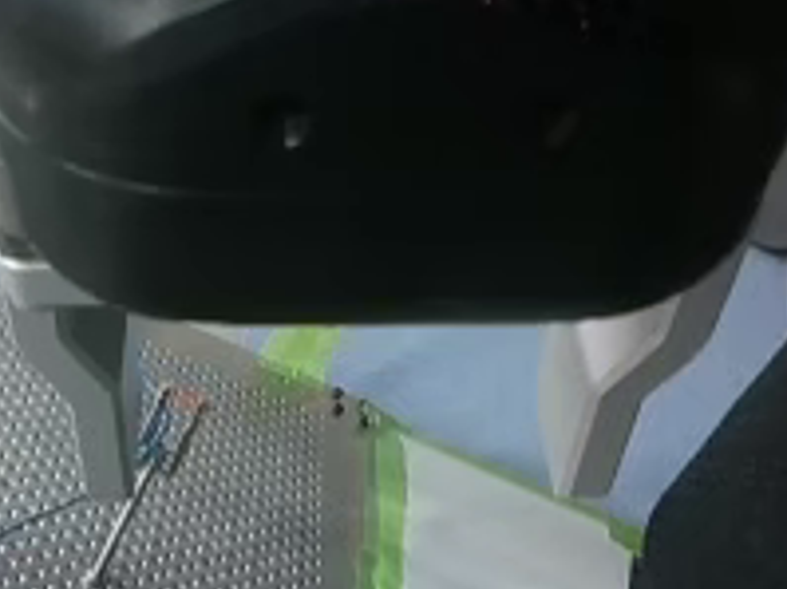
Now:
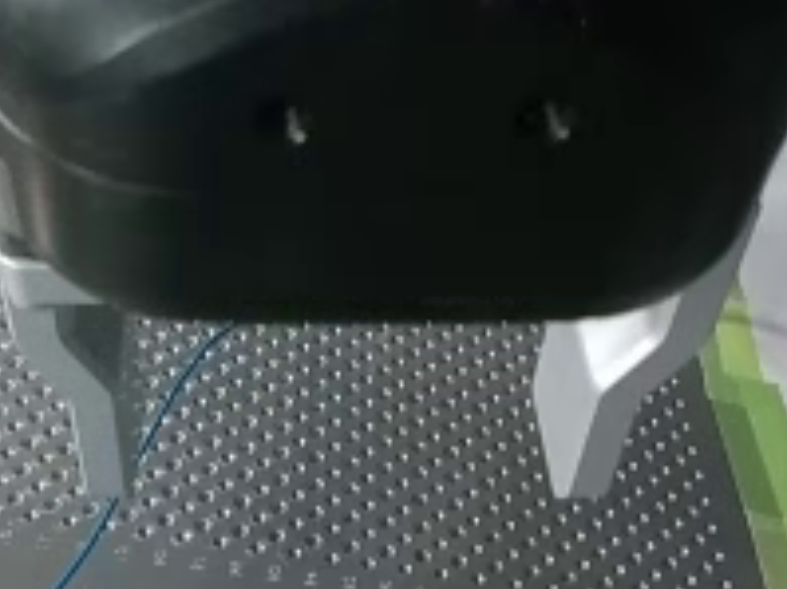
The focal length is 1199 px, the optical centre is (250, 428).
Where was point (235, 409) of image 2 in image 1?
out of view
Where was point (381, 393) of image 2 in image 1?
out of view
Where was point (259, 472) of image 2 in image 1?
out of view
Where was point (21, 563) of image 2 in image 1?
out of view
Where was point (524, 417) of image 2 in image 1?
out of view
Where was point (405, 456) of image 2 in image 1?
out of view
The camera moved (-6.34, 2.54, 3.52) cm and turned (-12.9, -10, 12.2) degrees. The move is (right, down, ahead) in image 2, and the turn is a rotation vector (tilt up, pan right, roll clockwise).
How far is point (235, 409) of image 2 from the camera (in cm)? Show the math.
Match in image 1: out of view, so can't triangulate
Depth ≈ 69.9 cm
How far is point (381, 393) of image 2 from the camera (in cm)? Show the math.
Match in image 1: out of view, so can't triangulate
Depth ≈ 72.6 cm
